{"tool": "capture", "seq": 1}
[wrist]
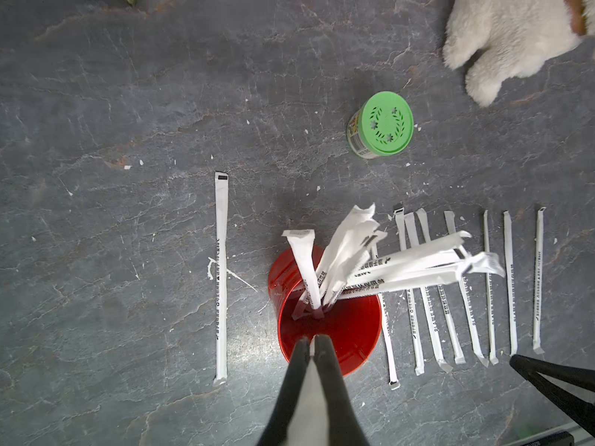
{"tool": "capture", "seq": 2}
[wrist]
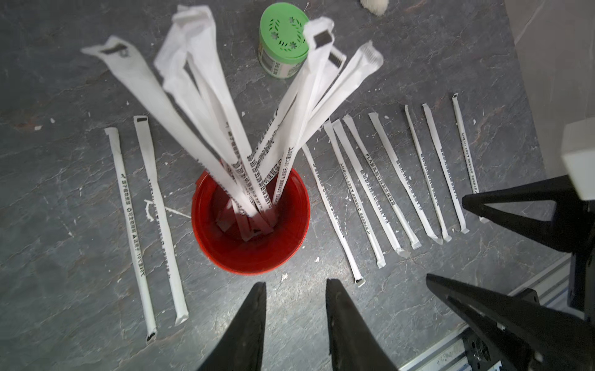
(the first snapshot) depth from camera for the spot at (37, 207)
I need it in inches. 10.5 in
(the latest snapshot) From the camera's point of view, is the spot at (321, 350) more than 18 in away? nope
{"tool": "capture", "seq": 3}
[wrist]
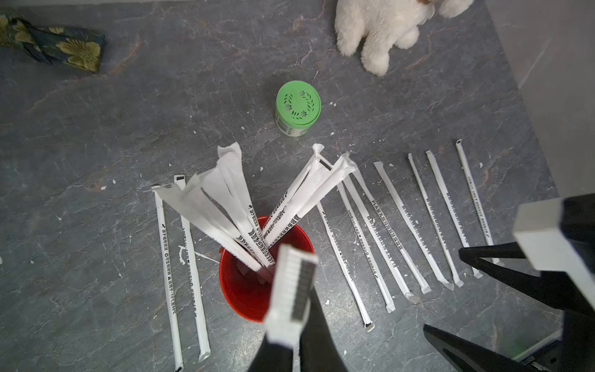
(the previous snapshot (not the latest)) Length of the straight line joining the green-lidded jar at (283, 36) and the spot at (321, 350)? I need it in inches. 15.6 in
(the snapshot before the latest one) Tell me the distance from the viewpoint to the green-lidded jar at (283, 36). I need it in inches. 10.0 in
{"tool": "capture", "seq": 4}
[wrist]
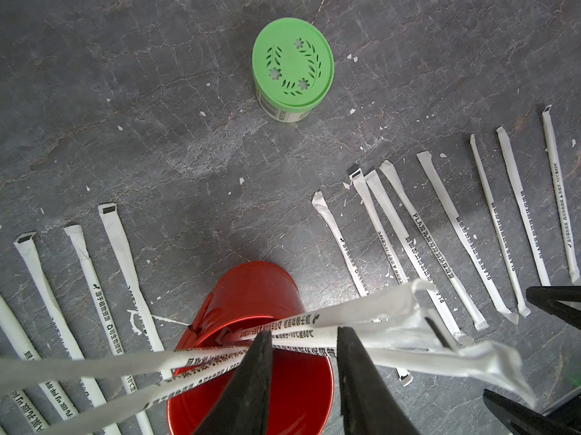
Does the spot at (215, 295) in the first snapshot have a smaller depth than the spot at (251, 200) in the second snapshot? nope
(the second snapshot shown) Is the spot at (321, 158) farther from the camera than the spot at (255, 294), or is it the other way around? the spot at (321, 158)
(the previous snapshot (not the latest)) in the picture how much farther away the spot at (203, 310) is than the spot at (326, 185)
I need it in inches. 5.1 in
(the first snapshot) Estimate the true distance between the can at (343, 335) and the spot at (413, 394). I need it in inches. 8.4 in
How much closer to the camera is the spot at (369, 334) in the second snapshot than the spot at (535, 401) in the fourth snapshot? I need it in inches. 10.1 in
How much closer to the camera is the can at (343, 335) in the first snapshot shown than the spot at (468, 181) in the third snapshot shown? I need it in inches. 5.9 in
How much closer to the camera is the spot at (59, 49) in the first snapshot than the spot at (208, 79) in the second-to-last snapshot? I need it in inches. 3.0 in
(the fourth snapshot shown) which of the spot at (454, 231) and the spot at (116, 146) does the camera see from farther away the spot at (454, 231)
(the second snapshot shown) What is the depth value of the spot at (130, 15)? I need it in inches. 10.0 in
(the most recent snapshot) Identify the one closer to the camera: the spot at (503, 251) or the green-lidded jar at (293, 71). the green-lidded jar at (293, 71)
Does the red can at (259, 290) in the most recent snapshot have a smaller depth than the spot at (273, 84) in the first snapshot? yep
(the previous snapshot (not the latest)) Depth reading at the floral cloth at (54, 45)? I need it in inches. 10.8 in
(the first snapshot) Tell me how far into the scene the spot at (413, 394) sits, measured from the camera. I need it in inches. 14.7 in
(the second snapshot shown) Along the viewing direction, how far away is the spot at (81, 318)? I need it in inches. 8.7 in
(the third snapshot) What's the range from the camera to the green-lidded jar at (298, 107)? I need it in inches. 12.1 in
